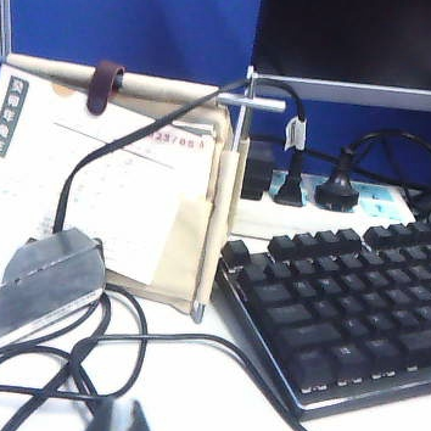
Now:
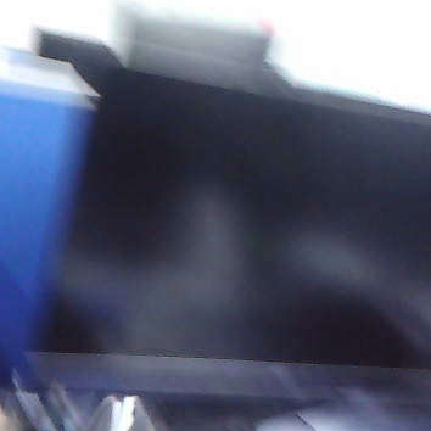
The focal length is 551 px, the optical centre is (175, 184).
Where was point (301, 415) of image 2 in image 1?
out of view
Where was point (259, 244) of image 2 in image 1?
out of view
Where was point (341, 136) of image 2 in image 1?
out of view
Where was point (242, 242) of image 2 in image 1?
out of view
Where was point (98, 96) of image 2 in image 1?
out of view
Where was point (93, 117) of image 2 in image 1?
out of view
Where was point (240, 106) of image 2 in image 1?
out of view
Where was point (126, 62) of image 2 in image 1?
out of view
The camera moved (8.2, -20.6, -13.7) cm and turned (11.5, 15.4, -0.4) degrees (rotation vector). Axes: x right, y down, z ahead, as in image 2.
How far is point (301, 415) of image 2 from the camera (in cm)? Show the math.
Match in image 1: out of view, so can't triangulate
Estimated depth ≈ 74.3 cm
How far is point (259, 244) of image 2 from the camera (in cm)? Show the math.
Match in image 1: out of view, so can't triangulate
Estimated depth ≈ 61.7 cm
